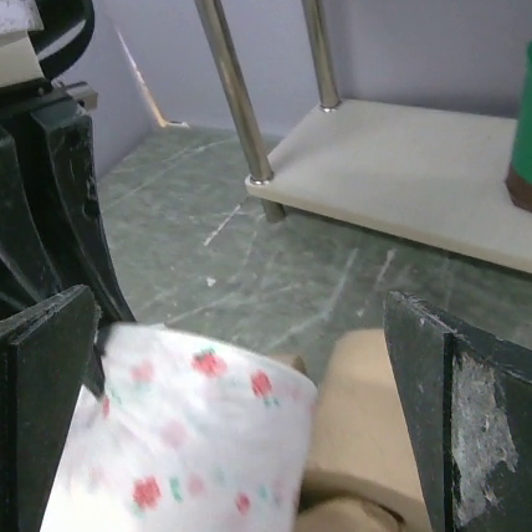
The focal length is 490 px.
- To keep the tan roll @ column 361, row 451 from colliding with the white patterned paper towel roll @ column 192, row 449, which sideways direction in the image should it not be moved, right or left?
= left
- If you traced a finger across the picture starting from its left side, would it hit the tan roll @ column 361, row 451 after the white patterned paper towel roll @ column 192, row 449?
= yes
- If the camera focused exactly on the white patterned paper towel roll @ column 192, row 449, would the tan roll @ column 361, row 451 be blurred because it lies in front of the focus or behind the focus?
= behind the focus
- If the white patterned paper towel roll @ column 192, row 449 were put where the tan roll @ column 361, row 451 is and the tan roll @ column 361, row 451 where the white patterned paper towel roll @ column 192, row 449 is, would the tan roll @ column 361, row 451 be moving away from the camera?
= no
